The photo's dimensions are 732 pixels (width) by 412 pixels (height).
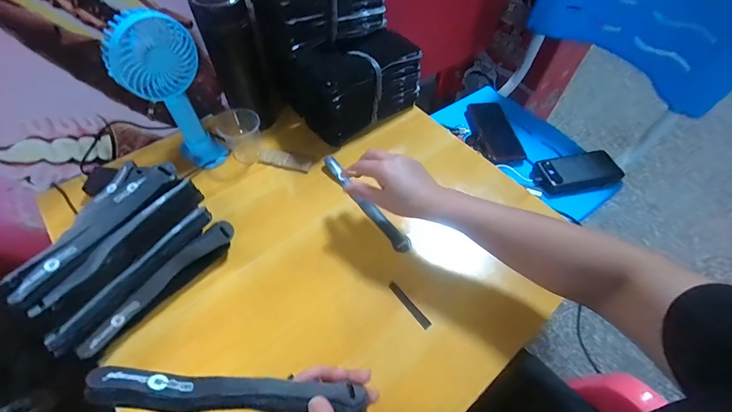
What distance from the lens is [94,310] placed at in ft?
1.200

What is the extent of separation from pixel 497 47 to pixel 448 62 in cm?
21.5

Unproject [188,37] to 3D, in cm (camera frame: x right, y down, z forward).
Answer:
(-24.3, -23.0, 46.4)

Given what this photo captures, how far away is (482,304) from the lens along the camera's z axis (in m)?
0.440

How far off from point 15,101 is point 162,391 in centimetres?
48.9

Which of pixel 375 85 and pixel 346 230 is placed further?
pixel 375 85

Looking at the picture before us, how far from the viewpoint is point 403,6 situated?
1422 millimetres

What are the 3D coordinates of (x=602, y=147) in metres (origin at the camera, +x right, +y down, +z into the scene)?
(1.243, -0.309, 1.763)

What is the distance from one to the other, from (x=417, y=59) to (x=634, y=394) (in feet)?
1.913

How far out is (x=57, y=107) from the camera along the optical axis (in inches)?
19.74

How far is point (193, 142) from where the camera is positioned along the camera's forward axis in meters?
0.542

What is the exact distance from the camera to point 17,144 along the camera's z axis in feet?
1.630

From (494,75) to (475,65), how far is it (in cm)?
9.1

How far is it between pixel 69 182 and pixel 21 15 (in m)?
0.264

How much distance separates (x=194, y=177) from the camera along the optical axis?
1.799 feet

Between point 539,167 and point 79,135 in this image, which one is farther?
point 539,167

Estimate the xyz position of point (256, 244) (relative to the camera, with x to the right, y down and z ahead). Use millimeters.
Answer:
(-152, 54, 471)

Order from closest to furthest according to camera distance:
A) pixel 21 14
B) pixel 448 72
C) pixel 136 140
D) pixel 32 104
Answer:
pixel 21 14 → pixel 32 104 → pixel 136 140 → pixel 448 72

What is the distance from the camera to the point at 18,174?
1.725 ft

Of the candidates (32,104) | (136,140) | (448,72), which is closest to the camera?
(32,104)

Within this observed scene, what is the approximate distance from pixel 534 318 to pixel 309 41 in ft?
1.732

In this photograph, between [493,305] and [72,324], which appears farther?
[493,305]

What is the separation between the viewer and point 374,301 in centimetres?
44.2
